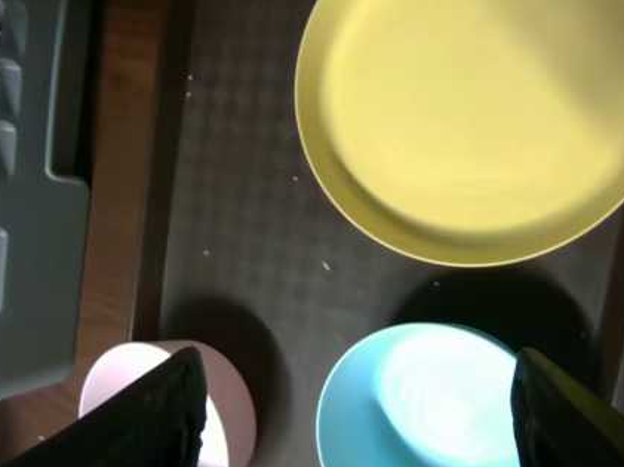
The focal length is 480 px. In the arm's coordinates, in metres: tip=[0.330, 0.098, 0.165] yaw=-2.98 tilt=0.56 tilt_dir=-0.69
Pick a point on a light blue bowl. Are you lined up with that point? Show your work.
Light blue bowl: pixel (414, 408)
Going straight down, the gripper lands at: (477, 276)
Gap right in the image ~ -0.033 m
Gap up in the image ~ -0.076 m
Image right, in the arm's axes = (cos(yaw), sin(yaw)) = (cos(-2.98), sin(-2.98)) = (-0.987, -0.161)
Image up, in the arm's axes = (-sin(yaw), cos(yaw)) = (0.161, -0.987)
Move = gap right * image right + gap up * image up = -0.033 * (-0.987, -0.161) + (-0.076) * (0.161, -0.987) = (0.020, 0.080) m
New position = tip + move = (0.330, 0.098) + (0.020, 0.080) = (0.350, 0.178) m
Distance to move = sqrt(0.020**2 + 0.080**2) = 0.082 m
Lined up (within 0.02 m)? 0.082 >= 0.02, so no
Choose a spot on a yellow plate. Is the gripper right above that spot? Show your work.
Yellow plate: pixel (494, 58)
Going straight down, the gripper lands at: (477, 276)
Gap right in the image ~ 0.008 m
Gap up in the image ~ 0.111 m
Image right, in the arm's axes = (cos(yaw), sin(yaw)) = (cos(-2.98), sin(-2.98)) = (-0.987, -0.161)
Image up, in the arm's axes = (-sin(yaw), cos(yaw)) = (0.161, -0.987)
Move = gap right * image right + gap up * image up = 0.008 * (-0.987, -0.161) + 0.111 * (0.161, -0.987) = (0.010, -0.111) m
New position = tip + move = (0.330, 0.098) + (0.010, -0.111) = (0.340, -0.013) m
Distance to move = sqrt(0.010**2 + (-0.111)**2) = 0.111 m
Lined up (within 0.02 m)? 0.111 >= 0.02, so no
